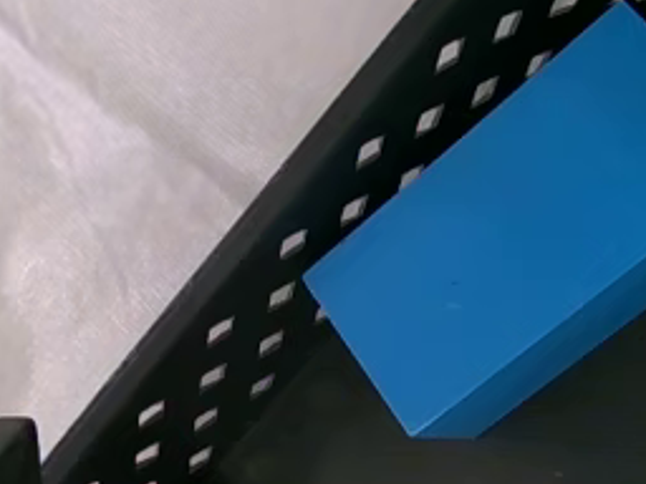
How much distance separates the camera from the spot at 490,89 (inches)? 8.0 in
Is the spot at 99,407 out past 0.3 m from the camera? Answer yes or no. No
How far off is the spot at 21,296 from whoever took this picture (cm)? 26.9 cm
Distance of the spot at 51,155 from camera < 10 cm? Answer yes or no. No
